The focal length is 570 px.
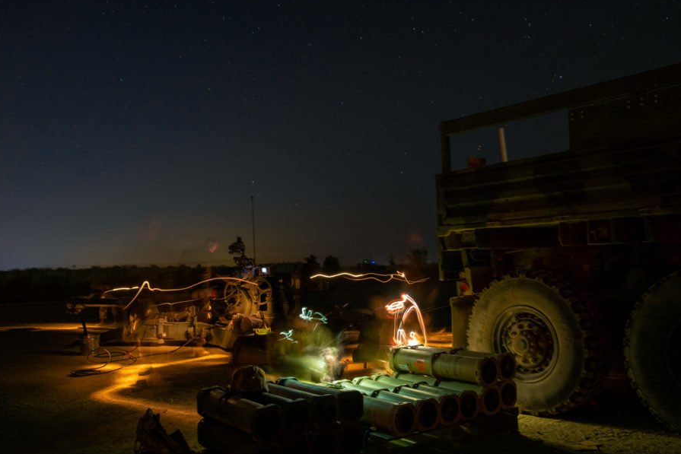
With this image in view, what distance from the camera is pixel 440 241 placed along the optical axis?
8.46 m

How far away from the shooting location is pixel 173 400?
867 cm

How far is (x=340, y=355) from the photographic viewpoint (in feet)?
34.0

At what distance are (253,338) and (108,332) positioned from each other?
278 inches

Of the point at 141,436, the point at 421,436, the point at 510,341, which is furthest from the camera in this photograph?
the point at 510,341

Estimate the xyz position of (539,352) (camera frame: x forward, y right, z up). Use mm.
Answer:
(7230, 2554, -1616)

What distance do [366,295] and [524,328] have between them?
2777 centimetres

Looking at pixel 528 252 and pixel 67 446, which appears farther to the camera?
pixel 528 252

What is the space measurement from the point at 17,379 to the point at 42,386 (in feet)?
3.86

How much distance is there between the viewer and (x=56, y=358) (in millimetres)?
13684

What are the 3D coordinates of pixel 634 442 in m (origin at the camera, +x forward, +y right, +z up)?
(5.95, 3.12, -2.30)

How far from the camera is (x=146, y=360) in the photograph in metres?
13.2

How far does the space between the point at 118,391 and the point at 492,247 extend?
6.69 meters

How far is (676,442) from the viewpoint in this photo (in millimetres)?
5851

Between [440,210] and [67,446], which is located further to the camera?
[440,210]

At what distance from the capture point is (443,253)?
8.63 meters

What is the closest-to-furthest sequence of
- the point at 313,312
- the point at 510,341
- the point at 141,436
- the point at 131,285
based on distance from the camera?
1. the point at 141,436
2. the point at 510,341
3. the point at 313,312
4. the point at 131,285

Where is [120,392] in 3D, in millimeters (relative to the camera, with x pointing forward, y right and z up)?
(9523, -3710, -2802)

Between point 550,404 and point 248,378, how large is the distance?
382 centimetres

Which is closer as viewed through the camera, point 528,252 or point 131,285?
point 528,252

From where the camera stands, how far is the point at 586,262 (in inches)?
292

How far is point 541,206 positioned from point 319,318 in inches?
306

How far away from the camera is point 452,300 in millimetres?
8415
